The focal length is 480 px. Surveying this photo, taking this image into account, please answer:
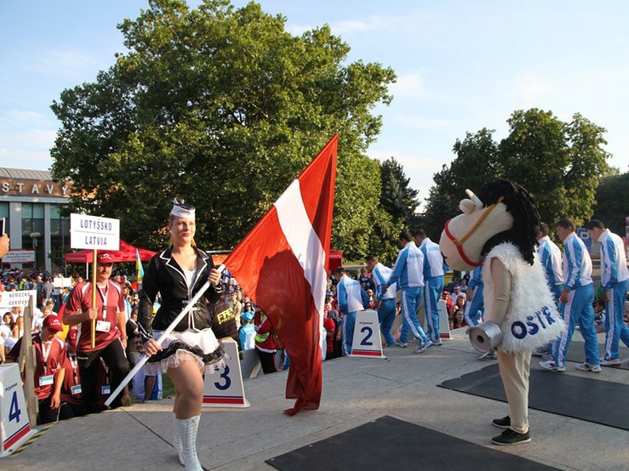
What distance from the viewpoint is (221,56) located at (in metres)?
20.2

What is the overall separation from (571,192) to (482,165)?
6649mm

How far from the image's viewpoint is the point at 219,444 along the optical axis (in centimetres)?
412

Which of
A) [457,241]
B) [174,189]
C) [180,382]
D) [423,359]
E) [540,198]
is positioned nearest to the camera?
[180,382]

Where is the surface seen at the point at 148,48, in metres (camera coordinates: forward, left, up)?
(21.58, 7.39, 8.36)

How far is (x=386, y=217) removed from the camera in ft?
84.0

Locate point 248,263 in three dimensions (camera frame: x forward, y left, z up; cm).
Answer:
(445, 61, -25)

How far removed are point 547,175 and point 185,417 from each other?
120ft

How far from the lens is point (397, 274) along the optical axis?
25.4 feet

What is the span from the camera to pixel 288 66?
64.9ft

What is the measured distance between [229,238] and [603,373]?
16525 millimetres

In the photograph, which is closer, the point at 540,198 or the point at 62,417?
the point at 62,417

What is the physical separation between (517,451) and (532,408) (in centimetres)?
110

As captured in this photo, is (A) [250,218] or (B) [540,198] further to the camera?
(B) [540,198]

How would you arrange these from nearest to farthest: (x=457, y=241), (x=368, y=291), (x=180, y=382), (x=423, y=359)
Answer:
(x=180, y=382), (x=457, y=241), (x=423, y=359), (x=368, y=291)

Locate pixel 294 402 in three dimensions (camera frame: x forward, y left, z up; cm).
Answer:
(513, 21, -177)

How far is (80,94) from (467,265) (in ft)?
76.3

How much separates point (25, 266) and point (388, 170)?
36.7 m

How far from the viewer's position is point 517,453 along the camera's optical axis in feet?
12.2

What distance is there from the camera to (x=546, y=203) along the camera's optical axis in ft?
113

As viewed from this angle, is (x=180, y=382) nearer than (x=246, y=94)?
Yes

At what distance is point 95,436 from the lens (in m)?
4.39

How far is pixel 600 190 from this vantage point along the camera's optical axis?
2193 inches
